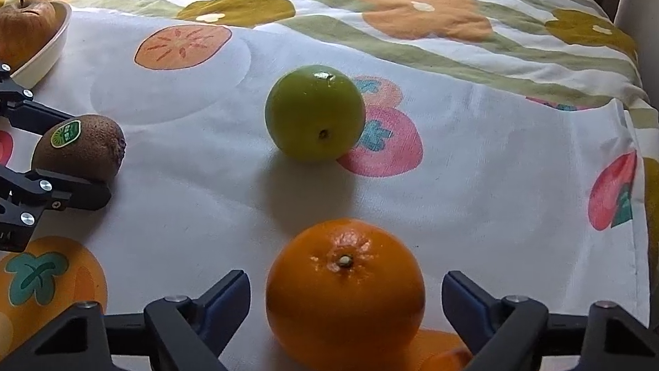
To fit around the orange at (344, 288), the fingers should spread 5.1 cm.
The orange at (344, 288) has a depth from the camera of 11.8 cm.
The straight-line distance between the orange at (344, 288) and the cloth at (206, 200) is 12.2 cm.
